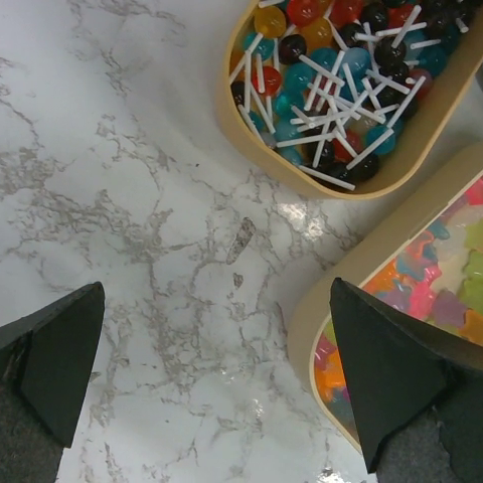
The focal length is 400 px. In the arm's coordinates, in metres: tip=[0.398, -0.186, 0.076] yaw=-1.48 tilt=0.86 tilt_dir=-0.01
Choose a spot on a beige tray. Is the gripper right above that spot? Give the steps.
Beige tray: at (421, 133)
Spot straight below the gripper: (204, 274)
Offset right in the image ~ 0.105 m
Offset up in the image ~ 0.070 m
Image right, in the arm's axes = (cos(yaw), sin(yaw)) = (cos(-1.48), sin(-1.48)) = (0.091, -0.996)
Image up, in the arm's axes = (-sin(yaw), cos(yaw)) = (0.996, 0.091)
Move = offset right * image right + offset up * image up = 0.105 * (0.091, -0.996) + 0.070 * (0.996, 0.091) = (0.079, -0.098) m
Target = tip + move = (0.398, -0.186) + (0.079, -0.098) = (0.477, -0.284) m
Length of the move = sqrt(0.079**2 + (-0.098)**2) = 0.126 m
Lined up (within 0.02 m)? 0.126 >= 0.02, so no
